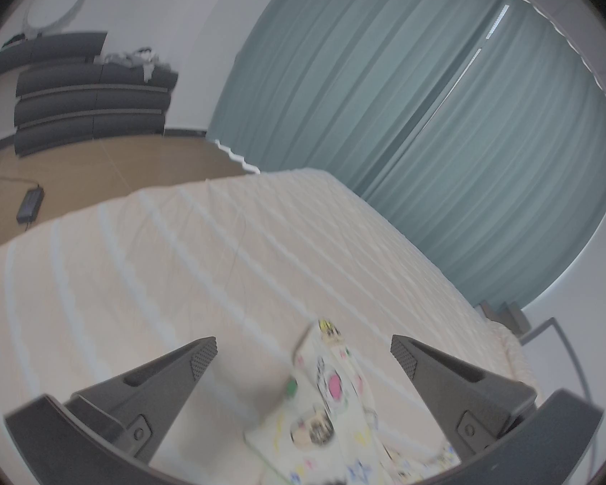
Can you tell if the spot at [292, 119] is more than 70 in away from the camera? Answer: no
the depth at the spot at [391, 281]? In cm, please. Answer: 47.7 cm
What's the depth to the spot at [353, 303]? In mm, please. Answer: 329 mm
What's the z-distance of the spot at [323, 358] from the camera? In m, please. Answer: 0.200 m
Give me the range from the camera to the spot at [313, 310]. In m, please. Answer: 0.272 m
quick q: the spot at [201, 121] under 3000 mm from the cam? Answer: yes
